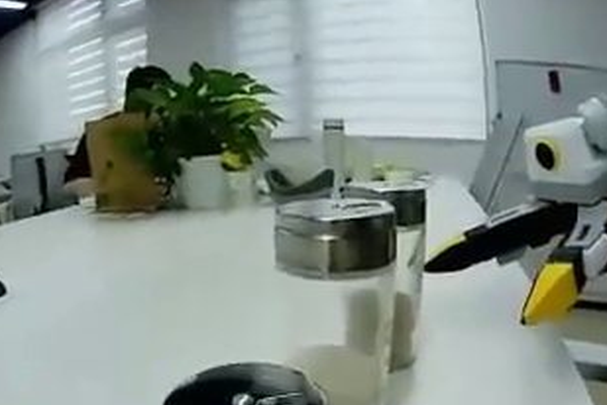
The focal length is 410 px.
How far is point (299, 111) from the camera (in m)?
2.436
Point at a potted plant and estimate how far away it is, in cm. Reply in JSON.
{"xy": [211, 118], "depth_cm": 92.1}
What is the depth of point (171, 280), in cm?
47.3
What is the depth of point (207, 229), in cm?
76.6
